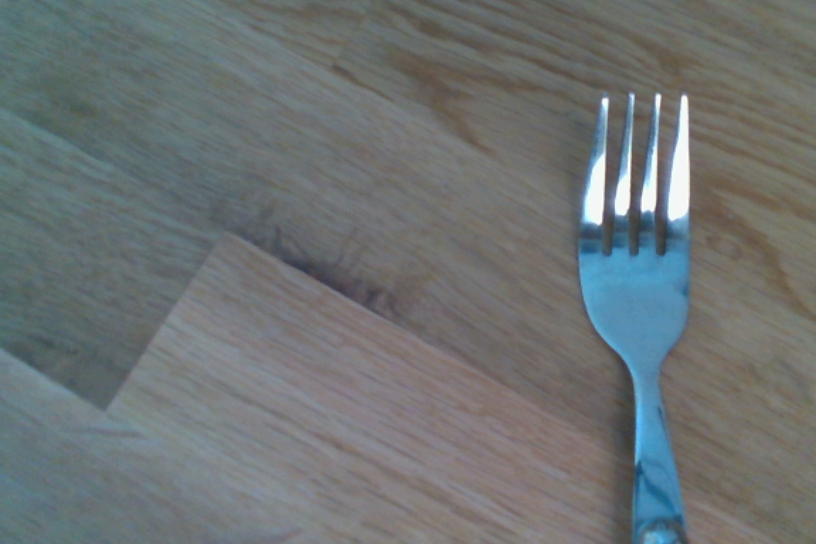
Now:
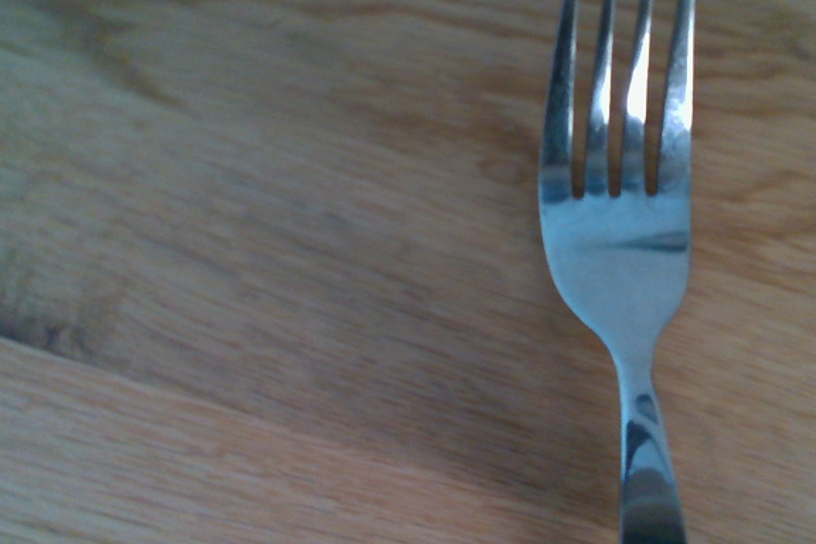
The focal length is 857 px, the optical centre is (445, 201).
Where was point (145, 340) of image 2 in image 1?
[439, 314]
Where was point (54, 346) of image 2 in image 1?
[371, 304]
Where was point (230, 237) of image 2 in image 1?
[513, 251]
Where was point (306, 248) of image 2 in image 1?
[567, 270]
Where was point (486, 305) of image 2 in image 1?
[696, 337]
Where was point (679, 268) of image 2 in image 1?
moved
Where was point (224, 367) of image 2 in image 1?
[494, 346]
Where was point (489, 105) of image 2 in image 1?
[712, 195]
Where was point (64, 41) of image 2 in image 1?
[420, 96]
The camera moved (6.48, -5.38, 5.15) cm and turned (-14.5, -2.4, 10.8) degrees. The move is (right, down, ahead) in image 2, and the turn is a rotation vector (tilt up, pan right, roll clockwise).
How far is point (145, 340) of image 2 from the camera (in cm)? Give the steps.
Match in image 1: (439, 314)
Lens distortion: small
Corrected for the turn = (439, 314) rotated by (14.5, 2.4, -10.8) degrees = (476, 93)
Shift in x = 476 - 145 = 331 px
Pixels from centre = 476 - 445 = 31 px
Depth = (focal length × move right - pixels from centre × move ahead) / shift = (857 × 6.48 - 31 × 5.15) / 331 = (5553.36 - 159.65) / 331 = 5393.71 / 331 = 16.3 cm
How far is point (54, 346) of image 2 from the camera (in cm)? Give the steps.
Match in image 1: (371, 304)
Lens distortion: small
Corrected for the turn = (371, 304) rotated by (14.5, 2.4, -10.8) degrees = (407, 96)
Shift in x = 407 - 54 = 353 px
Pixels from centre = 407 - 445 = -38 px
Depth = (focal length × move right - pixels from centre × move ahead) / shift = (857 × 6.48 - (-38) × 5.15) / 353 = (5553.36 - (-195.7)) / 353 = 5749.06 / 353 = 16.3 cm
